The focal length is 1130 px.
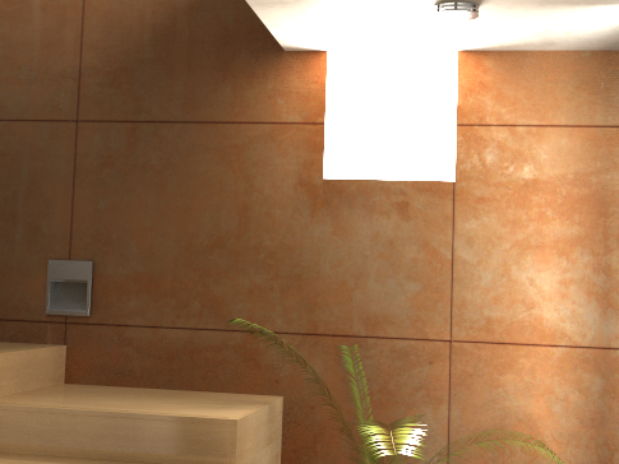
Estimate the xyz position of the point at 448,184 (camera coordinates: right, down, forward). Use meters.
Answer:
(0.63, -0.22, 5.14)

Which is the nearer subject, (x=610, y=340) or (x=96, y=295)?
(x=610, y=340)

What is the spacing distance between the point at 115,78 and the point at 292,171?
98cm

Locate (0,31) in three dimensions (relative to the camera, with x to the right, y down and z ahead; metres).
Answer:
(-1.53, -0.99, 5.49)

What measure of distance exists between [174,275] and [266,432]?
3.05 ft

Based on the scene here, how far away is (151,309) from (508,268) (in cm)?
165

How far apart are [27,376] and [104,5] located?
1824 millimetres

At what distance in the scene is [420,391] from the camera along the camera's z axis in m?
5.10

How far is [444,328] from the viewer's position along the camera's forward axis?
5103 mm

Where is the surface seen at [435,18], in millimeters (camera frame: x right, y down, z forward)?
(493, -836, 4415)

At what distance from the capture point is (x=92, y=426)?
428 cm

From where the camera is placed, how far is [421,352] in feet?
16.8

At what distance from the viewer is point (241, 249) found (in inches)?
207

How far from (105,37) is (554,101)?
2.14 metres

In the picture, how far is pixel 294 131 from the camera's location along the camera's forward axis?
5.25 meters

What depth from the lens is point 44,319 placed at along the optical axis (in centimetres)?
538

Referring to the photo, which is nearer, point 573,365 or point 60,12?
point 573,365

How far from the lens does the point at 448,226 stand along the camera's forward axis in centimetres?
513

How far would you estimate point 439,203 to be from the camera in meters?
5.14

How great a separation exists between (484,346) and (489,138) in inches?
36.5
